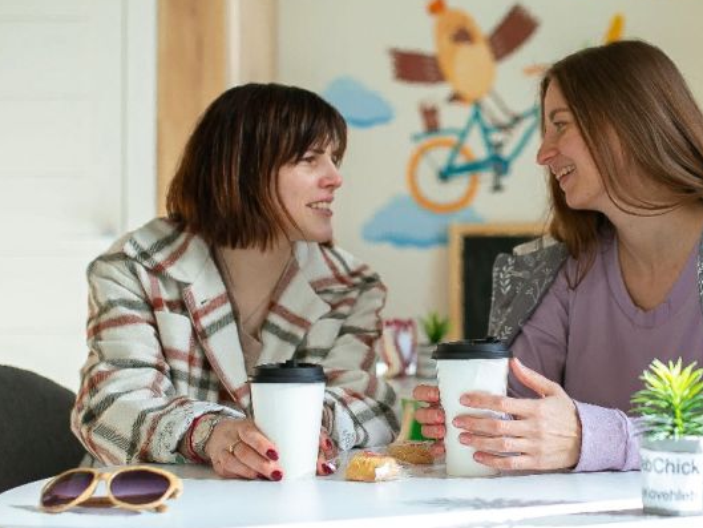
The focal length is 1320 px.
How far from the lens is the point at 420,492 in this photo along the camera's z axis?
1.42m

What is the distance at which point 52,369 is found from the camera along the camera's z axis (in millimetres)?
4065

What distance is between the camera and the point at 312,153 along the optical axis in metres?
2.08

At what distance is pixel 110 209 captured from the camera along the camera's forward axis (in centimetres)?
406

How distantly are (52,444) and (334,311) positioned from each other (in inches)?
19.6

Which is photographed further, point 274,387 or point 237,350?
point 237,350

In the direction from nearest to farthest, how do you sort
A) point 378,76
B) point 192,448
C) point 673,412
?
1. point 673,412
2. point 192,448
3. point 378,76

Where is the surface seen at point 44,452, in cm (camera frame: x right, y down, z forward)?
(-48, 29, 208)

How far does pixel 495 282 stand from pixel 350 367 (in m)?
0.29

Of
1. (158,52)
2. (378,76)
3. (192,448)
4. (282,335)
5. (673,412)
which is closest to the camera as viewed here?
(673,412)

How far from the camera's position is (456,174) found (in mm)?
5437

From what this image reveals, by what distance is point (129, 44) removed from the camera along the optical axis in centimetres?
405

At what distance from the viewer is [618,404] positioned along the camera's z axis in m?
1.90

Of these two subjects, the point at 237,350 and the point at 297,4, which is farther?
the point at 297,4

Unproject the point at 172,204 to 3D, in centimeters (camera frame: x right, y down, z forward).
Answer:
(-29, -10, 214)

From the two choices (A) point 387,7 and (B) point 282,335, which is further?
(A) point 387,7

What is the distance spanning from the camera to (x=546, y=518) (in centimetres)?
125

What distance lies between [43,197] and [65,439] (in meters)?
2.05

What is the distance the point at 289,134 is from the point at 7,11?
234cm

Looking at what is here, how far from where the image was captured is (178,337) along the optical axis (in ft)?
6.24

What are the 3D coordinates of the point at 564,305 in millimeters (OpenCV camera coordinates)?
(330, 64, 2034)

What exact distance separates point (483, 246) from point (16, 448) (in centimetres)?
356

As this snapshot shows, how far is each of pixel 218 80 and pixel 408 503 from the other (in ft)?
9.31
